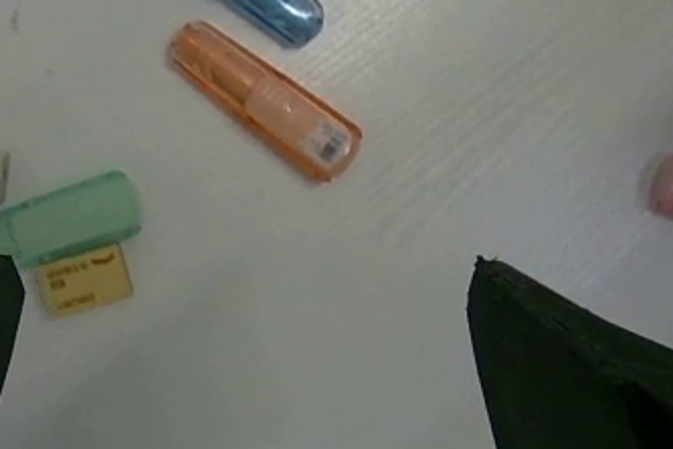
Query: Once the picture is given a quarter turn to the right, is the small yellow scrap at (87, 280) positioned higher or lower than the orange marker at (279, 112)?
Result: Higher
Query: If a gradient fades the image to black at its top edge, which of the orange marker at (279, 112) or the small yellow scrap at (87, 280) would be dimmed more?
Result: The orange marker
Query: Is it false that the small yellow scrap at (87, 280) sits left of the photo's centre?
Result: No
